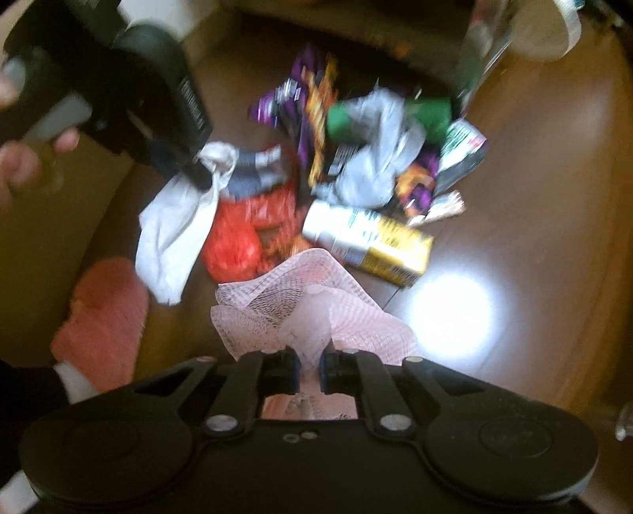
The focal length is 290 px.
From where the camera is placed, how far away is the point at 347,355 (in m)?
0.098

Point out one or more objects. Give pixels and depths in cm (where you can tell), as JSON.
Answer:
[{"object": "floor", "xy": [455, 316], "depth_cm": 31.0}, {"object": "pink slipper", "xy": [103, 313], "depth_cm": 30.2}, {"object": "white tissue", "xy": [174, 241]}, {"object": "pink net bag", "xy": [301, 305]}]

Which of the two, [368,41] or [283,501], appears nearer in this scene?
[283,501]

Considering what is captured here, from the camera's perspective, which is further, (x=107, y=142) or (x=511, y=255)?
(x=511, y=255)

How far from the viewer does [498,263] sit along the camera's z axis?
315 mm

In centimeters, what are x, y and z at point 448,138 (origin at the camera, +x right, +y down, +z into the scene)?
(15.0, -13.7, 29.4)

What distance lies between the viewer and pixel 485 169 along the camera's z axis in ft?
1.112

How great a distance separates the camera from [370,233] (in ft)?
0.910

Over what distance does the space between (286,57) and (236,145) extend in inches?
7.83

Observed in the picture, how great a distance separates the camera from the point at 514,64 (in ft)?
1.239

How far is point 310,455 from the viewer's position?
0.046 metres

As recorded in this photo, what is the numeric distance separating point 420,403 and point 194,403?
0.060m

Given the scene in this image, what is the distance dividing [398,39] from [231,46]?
0.350 metres

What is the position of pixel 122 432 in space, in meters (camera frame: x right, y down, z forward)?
(-0.041, 0.036, 0.043)

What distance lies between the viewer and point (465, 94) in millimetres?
289

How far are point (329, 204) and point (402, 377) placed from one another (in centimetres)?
22.1

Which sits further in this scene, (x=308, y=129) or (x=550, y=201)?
(x=550, y=201)

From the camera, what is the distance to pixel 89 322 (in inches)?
11.59
